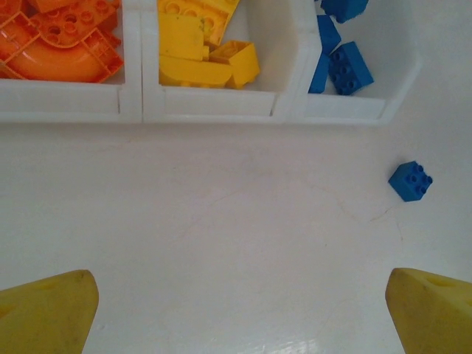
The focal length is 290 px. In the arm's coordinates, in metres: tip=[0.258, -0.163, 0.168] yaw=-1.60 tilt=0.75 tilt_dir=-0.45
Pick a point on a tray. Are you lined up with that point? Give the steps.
Tray: pixel (132, 110)
Spot straight below the gripper: (174, 261)
Error right in the image ≈ -0.039 m
Error up in the image ≈ 0.108 m
Image right, in the arm's axes = (cos(yaw), sin(yaw)) = (cos(-1.60), sin(-1.60)) = (-0.029, -1.000)
Image up, in the arm's axes = (-sin(yaw), cos(yaw)) = (1.000, -0.029)
Move = error right * image right + error up * image up = -0.039 * (-0.029, -1.000) + 0.108 * (1.000, -0.029) = (0.109, 0.036) m
Target = tip + move = (0.258, -0.163) + (0.109, 0.036) = (0.367, -0.127) m
Distance to move = sqrt(0.109^2 + 0.036^2) = 0.115 m
Lined up (within 0.02 m)? 0.115 >= 0.02, so no
